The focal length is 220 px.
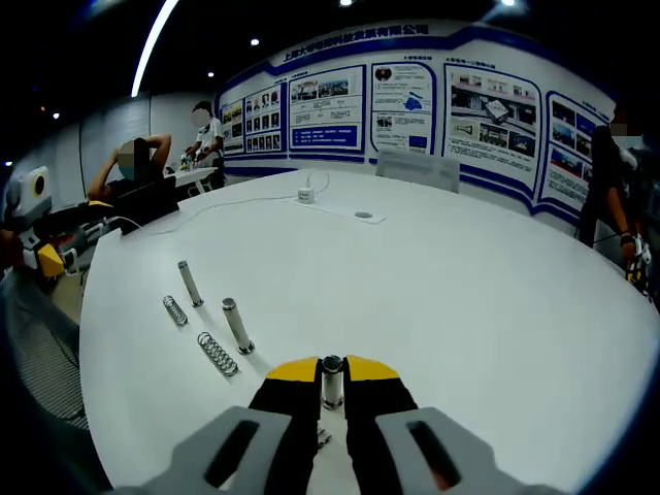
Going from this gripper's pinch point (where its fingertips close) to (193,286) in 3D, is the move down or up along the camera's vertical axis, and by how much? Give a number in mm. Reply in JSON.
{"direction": "up", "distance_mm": 27}

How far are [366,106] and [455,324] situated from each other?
7.663 feet

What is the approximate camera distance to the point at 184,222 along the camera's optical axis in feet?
1.557

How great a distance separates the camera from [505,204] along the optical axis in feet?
4.818

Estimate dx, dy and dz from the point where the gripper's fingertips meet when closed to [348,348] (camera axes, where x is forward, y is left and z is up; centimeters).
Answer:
(5.7, -0.9, -2.1)

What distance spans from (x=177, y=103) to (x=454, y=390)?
17.205 feet

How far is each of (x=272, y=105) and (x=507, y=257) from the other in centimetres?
334.5

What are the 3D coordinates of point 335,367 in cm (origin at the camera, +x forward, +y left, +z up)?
(10.8, -0.1, -6.1)

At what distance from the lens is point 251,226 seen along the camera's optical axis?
42.9 centimetres

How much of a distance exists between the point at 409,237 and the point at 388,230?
0.046m

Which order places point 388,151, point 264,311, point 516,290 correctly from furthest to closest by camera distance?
point 388,151 > point 516,290 > point 264,311

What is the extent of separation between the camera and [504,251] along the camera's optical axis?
0.350m

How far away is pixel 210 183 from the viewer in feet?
6.876

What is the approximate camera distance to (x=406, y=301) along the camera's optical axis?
23.6 centimetres

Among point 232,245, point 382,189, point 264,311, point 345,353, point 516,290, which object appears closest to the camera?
point 345,353

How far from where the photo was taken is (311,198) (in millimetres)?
551

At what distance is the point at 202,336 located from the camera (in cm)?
16.9

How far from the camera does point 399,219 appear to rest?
1.558 feet

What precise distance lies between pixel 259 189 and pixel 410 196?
1.768ft

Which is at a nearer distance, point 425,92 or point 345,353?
point 345,353

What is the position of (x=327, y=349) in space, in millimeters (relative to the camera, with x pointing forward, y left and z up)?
(181, 6, -83)

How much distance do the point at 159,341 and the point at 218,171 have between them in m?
2.480

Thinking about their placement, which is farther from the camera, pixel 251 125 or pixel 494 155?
pixel 251 125

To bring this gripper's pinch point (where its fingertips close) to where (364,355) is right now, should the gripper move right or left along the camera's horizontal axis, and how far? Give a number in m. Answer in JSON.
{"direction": "right", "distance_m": 0.023}

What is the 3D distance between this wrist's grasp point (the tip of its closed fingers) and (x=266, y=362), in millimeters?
79

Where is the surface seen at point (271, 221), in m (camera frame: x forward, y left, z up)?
(0.452, 0.134, 0.074)

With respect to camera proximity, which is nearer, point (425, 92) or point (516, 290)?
point (516, 290)
